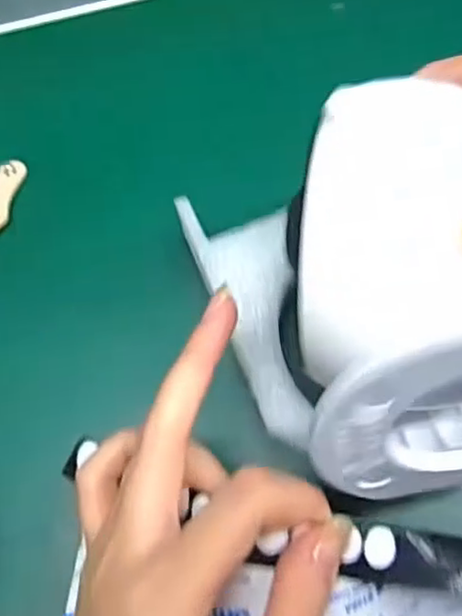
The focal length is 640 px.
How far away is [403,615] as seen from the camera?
0.719 feet

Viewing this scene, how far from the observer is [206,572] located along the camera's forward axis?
0.181m

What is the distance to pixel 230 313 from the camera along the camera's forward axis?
0.205 meters

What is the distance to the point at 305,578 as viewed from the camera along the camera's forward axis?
192mm

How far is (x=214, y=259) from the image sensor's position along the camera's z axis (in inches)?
10.40

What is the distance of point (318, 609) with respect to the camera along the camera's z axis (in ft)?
0.631

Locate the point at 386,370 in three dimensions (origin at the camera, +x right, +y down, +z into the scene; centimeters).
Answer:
(3.8, 1.3, 16.0)

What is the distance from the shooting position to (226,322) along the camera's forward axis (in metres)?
0.204

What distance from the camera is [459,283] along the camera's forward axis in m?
0.180

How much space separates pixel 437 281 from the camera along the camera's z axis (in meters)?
0.181
